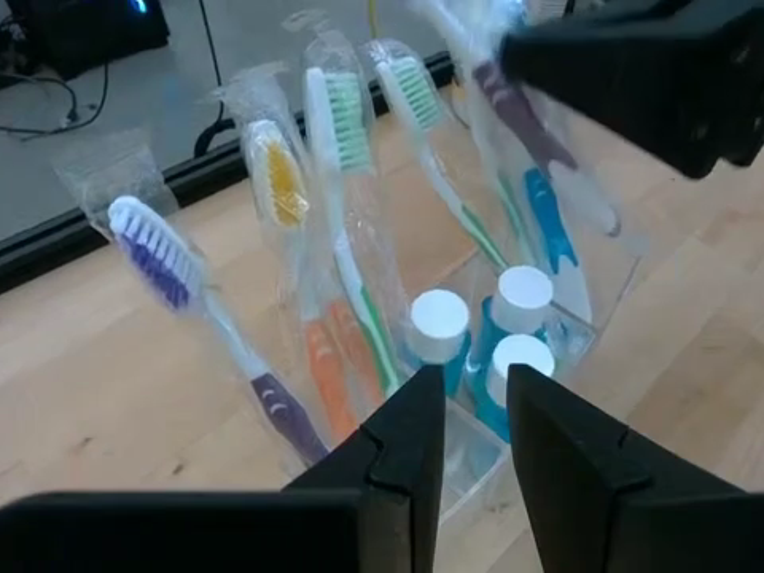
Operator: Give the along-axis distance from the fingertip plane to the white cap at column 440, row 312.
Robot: approximately 3.5 inches
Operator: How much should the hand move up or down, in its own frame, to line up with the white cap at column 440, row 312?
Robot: down 0.8 inches
